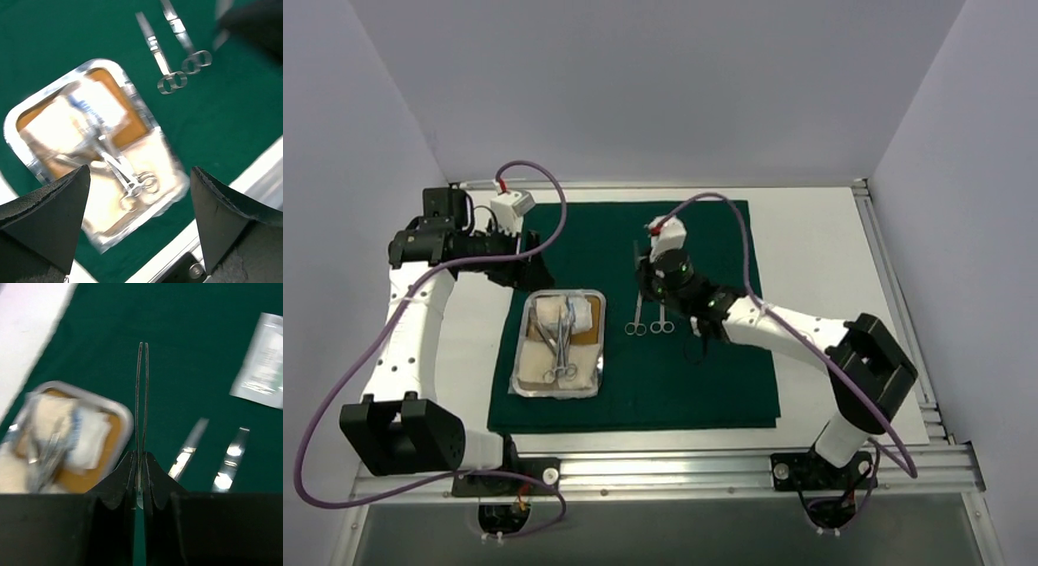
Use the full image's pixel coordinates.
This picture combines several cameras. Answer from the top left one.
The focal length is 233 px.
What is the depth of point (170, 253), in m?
0.425
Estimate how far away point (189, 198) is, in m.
0.422
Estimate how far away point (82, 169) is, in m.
0.135
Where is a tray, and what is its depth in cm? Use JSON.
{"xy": [99, 62], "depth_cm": 34.6}
